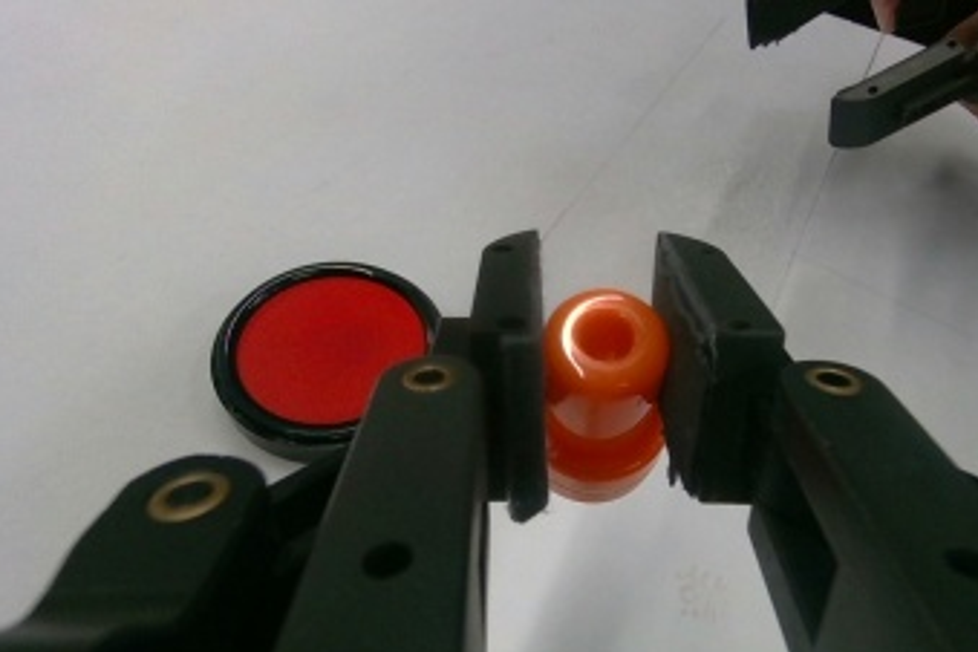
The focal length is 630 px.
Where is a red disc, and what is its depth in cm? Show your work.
Position in the image: (336, 327)
Edges: (263, 407), (383, 287)
Size in pixels = sqrt((383 - 263)**2 + (407 - 287)**2) = 170 px
True size ~ 5.3 cm
Depth = focal length * true size / size in pixels = 630 * 5.3 / 170 = 19.6 cm
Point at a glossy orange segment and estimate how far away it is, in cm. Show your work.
Position in the image: (607, 338)
Edges: (605, 289), (605, 497)
Size in pixels = 497 - 289 = 208 px
True size ~ 3.6 cm
Depth = focal length * true size / size in pixels = 630 * 3.6 / 208 = 10.9 cm
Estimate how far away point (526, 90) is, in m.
0.311
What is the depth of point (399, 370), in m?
0.078
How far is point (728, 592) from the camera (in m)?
0.171
